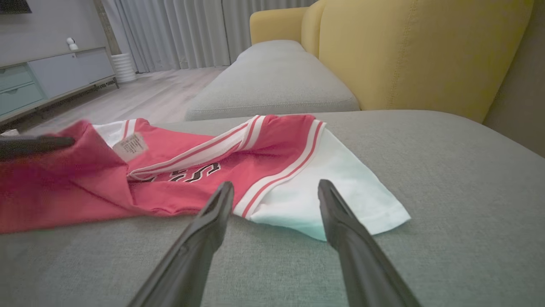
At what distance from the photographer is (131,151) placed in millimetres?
274

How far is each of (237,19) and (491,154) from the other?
3.79 m

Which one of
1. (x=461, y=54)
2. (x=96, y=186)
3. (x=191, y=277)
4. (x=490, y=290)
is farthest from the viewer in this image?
(x=461, y=54)

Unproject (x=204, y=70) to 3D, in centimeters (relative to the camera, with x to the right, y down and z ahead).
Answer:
(-107.6, -156.9, 327.6)

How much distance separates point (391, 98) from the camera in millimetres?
549

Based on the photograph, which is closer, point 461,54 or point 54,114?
point 461,54

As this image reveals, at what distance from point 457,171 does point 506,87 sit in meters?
0.50

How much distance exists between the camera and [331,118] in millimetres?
393

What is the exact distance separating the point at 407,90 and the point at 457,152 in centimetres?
32.1

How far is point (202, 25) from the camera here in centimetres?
320.7

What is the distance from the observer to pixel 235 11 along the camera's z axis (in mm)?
3113

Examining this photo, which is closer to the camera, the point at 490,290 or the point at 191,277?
the point at 191,277

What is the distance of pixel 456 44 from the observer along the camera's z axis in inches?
17.75

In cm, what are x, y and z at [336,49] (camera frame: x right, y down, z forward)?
(29.5, -56.1, 96.1)

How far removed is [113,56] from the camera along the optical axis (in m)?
2.69

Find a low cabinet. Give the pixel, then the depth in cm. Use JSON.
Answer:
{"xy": [42, 81], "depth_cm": 174.4}

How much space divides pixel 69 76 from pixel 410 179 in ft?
9.77

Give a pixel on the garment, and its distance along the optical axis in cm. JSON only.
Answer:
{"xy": [179, 170], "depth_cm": 25.1}

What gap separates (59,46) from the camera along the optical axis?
7.312 feet

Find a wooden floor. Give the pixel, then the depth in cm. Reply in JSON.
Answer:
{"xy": [149, 94], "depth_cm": 226.8}
